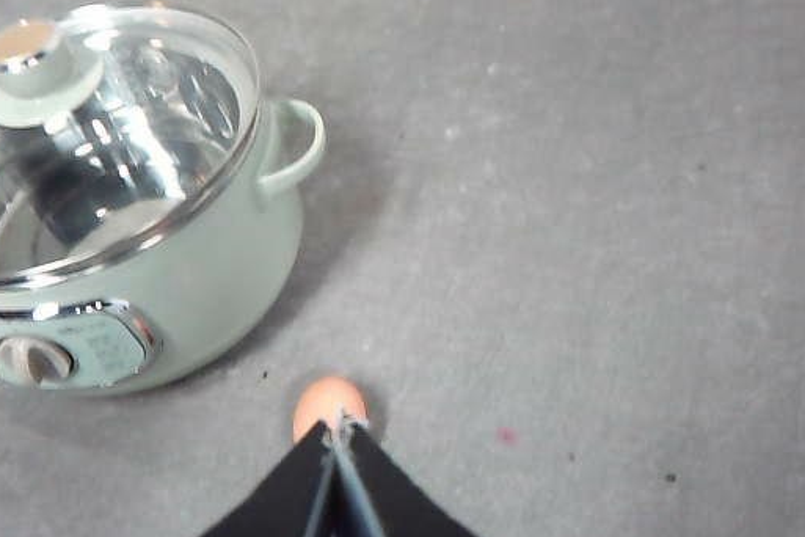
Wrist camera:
**Question:** How far past the fingertips, in the pointing direction, is the lid?
a: 392 millimetres
b: 566 millimetres
c: 816 millimetres
d: 1177 millimetres
**Answer:** a

**Question:** What two moves in the plane normal to the approach direction would put the TCP in line with the lid?
a: left: 172 millimetres and up: 7 millimetres
b: right: 172 millimetres and up: 7 millimetres
**Answer:** a

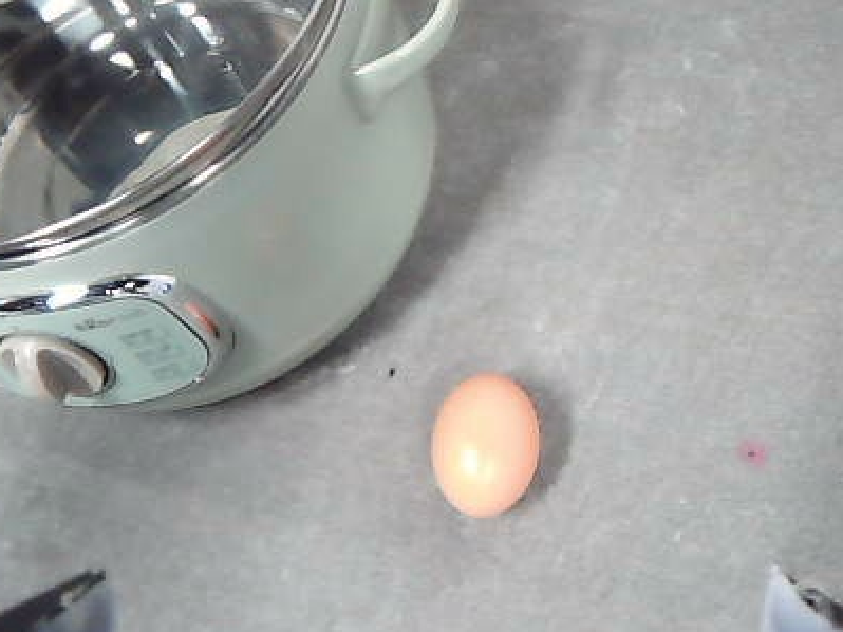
**Question:** How far past the fingertips, in the pointing direction, is the egg?
a: 113 millimetres
b: 218 millimetres
**Answer:** b

**Question:** What two moves in the plane normal to the approach direction would put the TCP in line with the pot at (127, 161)?
a: right: 167 millimetres and up: 16 millimetres
b: left: 167 millimetres and up: 16 millimetres
**Answer:** b

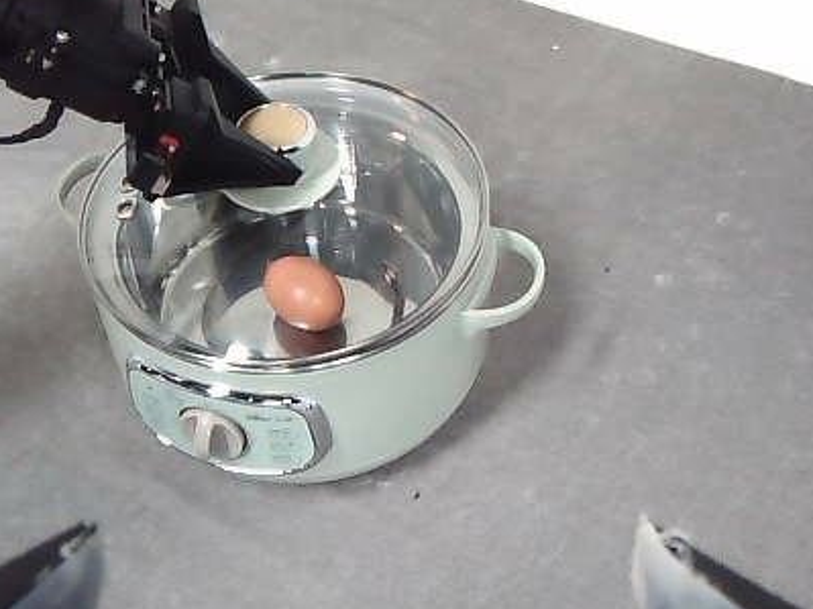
**Question:** How far past the fingertips, in the pointing direction, is the knob at (214, 434)?
a: 534 millimetres
b: 339 millimetres
**Answer:** b

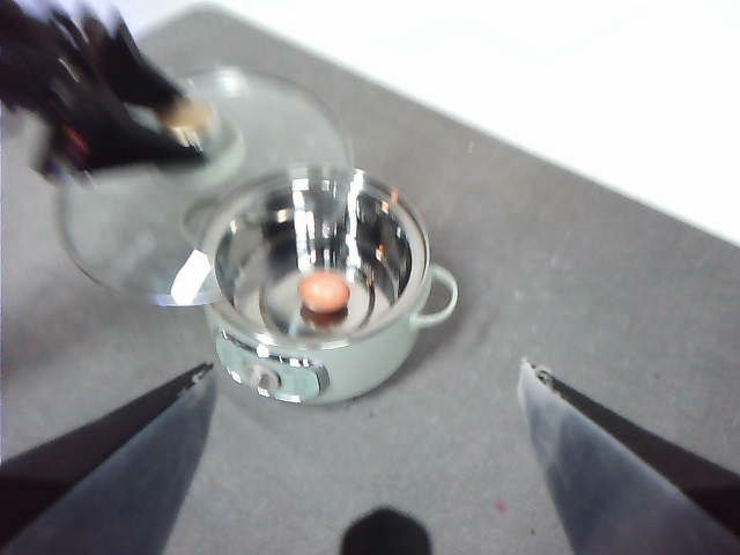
**Question:** How far past the fingertips, in the pointing direction, is the egg at (322, 289)?
a: 400 millimetres
b: 829 millimetres
**Answer:** a

